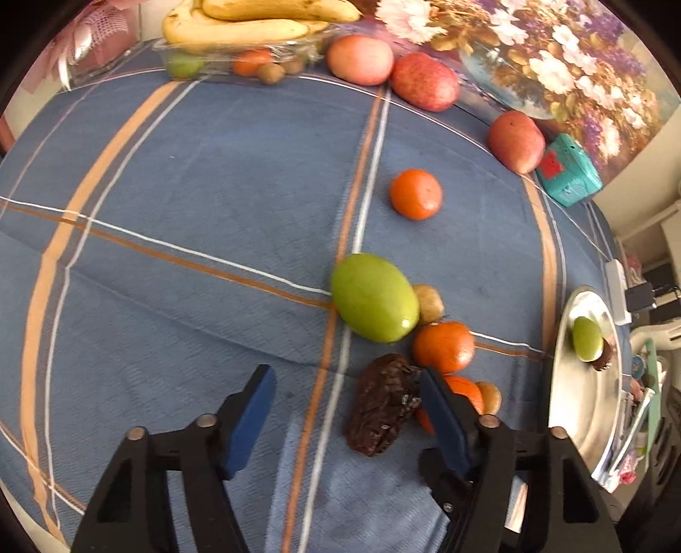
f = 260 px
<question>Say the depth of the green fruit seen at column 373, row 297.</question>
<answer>119 mm</answer>
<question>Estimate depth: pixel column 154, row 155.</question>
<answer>135 mm</answer>
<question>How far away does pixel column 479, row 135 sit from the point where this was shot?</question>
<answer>241 mm</answer>
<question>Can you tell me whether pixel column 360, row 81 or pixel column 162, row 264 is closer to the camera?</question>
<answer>Pixel column 162, row 264</answer>
